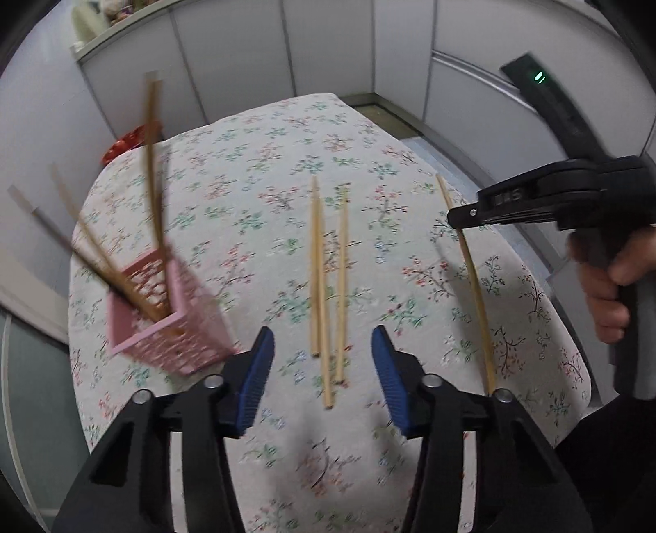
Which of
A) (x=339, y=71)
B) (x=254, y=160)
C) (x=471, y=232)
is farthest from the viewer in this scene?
(x=339, y=71)

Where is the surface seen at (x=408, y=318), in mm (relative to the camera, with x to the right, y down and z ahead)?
(81, 46, 229)

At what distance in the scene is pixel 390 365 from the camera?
0.288ft

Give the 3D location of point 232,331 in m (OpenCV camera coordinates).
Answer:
(-0.091, 0.061, 0.238)

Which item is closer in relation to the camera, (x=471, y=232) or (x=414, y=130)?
(x=471, y=232)

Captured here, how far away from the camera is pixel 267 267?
274 millimetres

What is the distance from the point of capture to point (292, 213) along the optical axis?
1.019 feet

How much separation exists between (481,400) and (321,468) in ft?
0.550

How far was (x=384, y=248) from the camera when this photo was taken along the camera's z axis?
272 millimetres

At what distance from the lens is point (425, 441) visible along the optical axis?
53 mm

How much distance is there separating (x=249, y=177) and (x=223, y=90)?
0.780 meters

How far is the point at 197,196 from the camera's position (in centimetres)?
34.6

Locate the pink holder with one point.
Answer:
(164, 316)

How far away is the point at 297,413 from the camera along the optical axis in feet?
0.636

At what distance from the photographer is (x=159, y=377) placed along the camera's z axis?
0.214 m

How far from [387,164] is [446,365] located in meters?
0.288

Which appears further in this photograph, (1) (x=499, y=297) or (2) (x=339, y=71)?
(2) (x=339, y=71)

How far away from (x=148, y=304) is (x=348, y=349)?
18.5 centimetres
